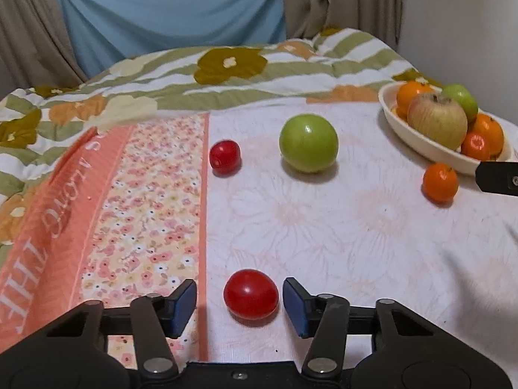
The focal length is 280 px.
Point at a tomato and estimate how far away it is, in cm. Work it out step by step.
Pixel: (251, 293)
Edges: (251, 269), (251, 323)
Span in the image = 323 - 269 = 54 px
Physical span ≈ 3.3 cm
Depth = focal length × physical span / span in the image = 280 × 3.3 / 54 = 17.1 cm
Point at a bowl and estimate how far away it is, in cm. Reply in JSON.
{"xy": [427, 146], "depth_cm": 22.8}
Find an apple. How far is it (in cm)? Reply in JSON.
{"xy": [308, 142], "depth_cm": 22.7}
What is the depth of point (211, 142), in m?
0.308
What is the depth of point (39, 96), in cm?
94.0
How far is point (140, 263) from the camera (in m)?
0.211
